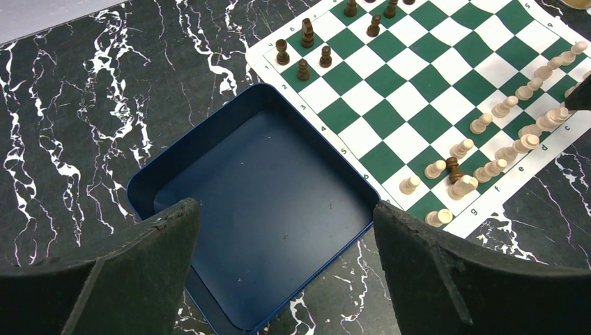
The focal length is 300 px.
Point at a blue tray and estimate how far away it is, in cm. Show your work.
Position in the image: (284, 195)
Endpoints: (181, 137), (312, 279)
Size in pixels = √((312 - 181)² + (279 - 137)²) = 193 px
Actual size ≈ 19.4 cm
Distance = focal length × actual size / size in pixels = 300 × 19.4 / 193 = 30.2 cm
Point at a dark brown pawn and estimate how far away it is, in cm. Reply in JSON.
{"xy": [374, 27], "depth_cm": 37.6}
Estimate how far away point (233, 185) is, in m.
0.34
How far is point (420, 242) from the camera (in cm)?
9.6
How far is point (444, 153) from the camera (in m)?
0.33
